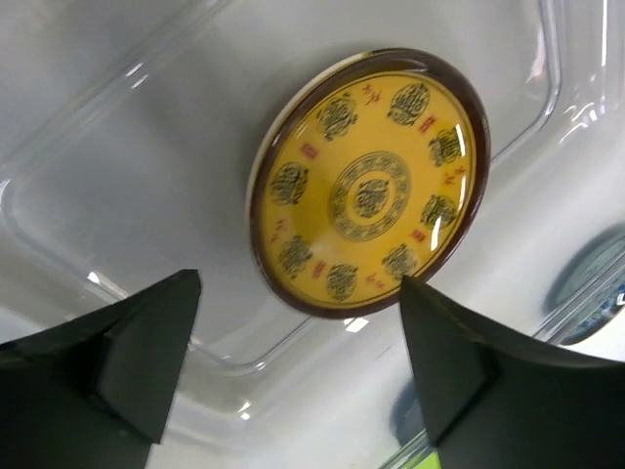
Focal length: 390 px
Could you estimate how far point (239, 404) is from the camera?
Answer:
27.8 centimeters
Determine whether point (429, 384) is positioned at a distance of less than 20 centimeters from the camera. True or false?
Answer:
true
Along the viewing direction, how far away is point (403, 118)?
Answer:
20.1 centimeters
